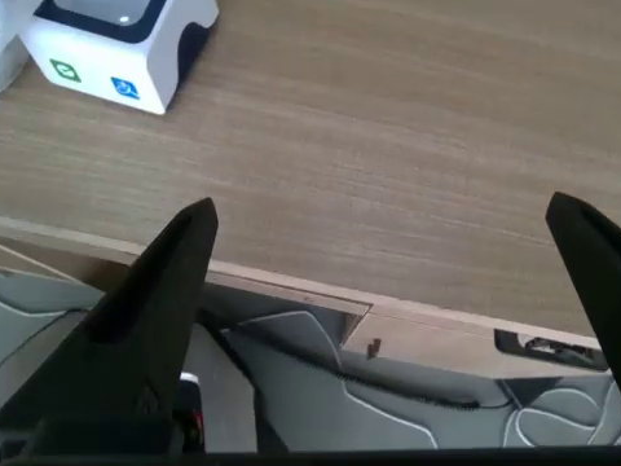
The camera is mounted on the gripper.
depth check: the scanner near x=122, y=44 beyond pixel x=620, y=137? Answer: no
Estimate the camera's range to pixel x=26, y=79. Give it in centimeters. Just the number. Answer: 34.4
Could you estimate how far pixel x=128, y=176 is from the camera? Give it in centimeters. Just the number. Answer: 31.9
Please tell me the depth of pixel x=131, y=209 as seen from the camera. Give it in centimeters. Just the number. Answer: 31.0
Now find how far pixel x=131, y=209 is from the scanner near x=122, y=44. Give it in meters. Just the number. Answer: 0.109
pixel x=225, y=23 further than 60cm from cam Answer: no
